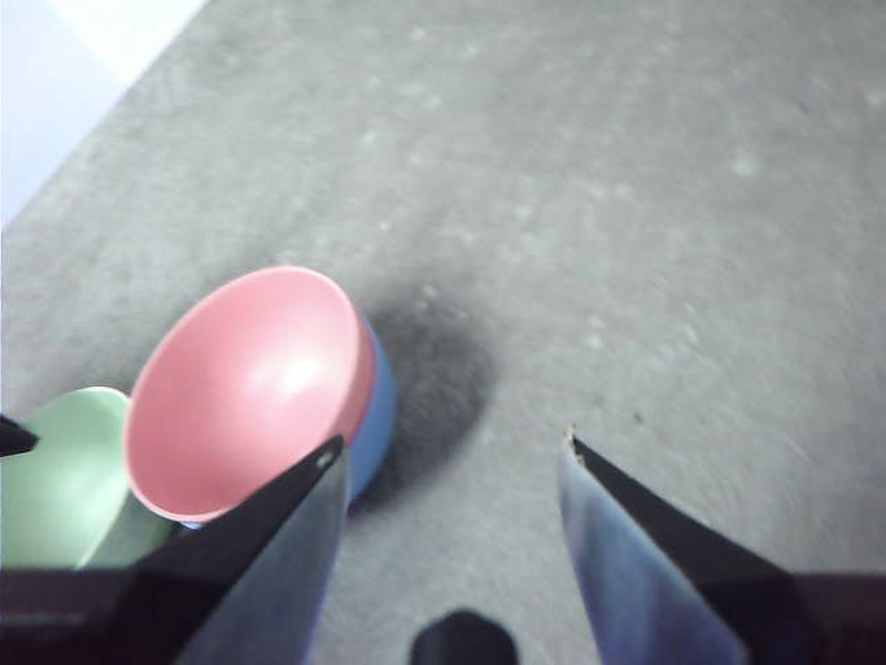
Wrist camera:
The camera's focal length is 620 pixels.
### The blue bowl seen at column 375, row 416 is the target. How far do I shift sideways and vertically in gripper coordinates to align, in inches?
Move the gripper 1.5 inches left and 3.3 inches down.

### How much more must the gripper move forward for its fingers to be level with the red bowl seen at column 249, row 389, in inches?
The red bowl seen at column 249, row 389 is 9.4 inches ahead.

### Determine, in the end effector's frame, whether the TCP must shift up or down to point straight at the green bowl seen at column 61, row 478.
It's down.

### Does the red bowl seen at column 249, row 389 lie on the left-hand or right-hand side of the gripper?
left

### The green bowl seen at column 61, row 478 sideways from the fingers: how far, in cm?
Looks like 27.8 centimeters left.

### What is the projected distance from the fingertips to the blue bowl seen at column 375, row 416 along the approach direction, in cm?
Approx. 16.5 centimeters.

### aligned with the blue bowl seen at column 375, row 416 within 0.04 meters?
no

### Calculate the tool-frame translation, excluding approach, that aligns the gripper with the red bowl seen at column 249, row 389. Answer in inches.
To line the gripper up with the red bowl seen at column 249, row 389 in its own frame, it should move 5.0 inches left and 4.1 inches down.

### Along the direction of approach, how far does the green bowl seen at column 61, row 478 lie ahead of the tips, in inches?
Something like 10.4 inches.

